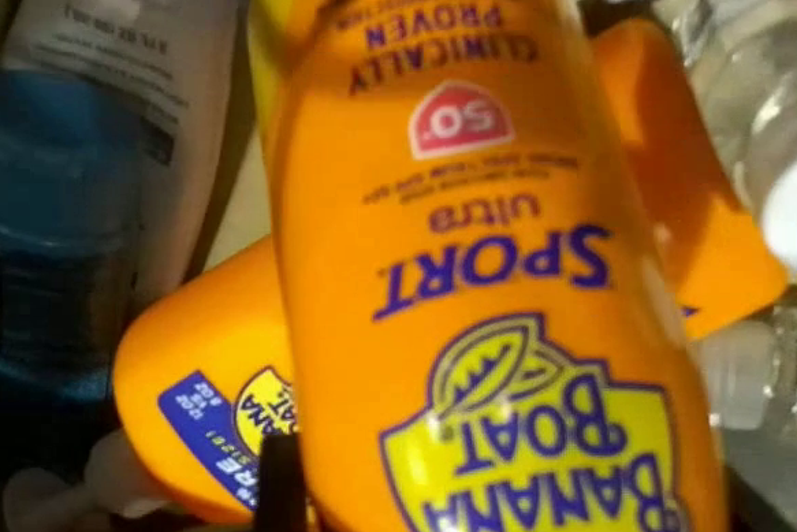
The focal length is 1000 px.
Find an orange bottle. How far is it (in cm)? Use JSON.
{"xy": [510, 289], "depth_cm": 13.5}
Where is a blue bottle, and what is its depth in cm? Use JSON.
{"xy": [38, 234], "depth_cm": 23.4}
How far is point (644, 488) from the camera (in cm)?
12.8
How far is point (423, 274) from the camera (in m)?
0.14
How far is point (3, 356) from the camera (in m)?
0.27
